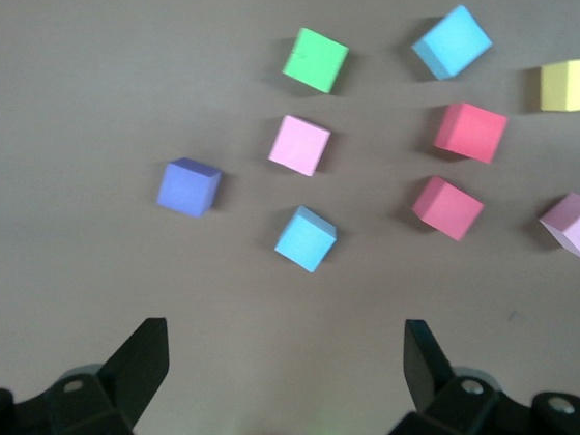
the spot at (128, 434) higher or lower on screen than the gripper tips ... lower
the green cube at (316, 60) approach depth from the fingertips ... 14 in
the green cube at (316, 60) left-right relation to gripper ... right
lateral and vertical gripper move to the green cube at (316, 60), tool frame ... 1 in to the right / 8 in up
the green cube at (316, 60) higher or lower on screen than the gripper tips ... higher
